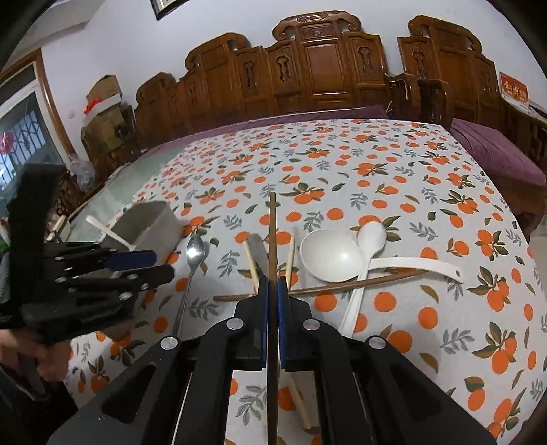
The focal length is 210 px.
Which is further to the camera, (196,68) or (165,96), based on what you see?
(165,96)

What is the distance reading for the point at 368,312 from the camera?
0.515ft

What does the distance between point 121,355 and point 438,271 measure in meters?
0.346

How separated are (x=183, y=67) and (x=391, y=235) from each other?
5.798 ft

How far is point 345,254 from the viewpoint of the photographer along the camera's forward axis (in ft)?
0.621

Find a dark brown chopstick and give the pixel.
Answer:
(272, 233)

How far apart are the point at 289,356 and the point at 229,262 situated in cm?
18.1

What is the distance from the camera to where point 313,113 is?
0.993m

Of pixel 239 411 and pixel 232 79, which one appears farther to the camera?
pixel 232 79

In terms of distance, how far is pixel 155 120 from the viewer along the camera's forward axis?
1475mm

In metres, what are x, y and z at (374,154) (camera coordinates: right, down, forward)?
(0.189, -0.142, 0.338)

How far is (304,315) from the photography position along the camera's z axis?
0.291 feet

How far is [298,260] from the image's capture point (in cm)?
21.7

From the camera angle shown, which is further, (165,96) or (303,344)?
(165,96)

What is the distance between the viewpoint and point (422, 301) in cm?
14.6

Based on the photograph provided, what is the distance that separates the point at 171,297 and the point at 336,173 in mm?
297

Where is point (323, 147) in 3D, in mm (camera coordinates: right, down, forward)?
(105, -173, 401)

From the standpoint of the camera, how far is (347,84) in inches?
35.29
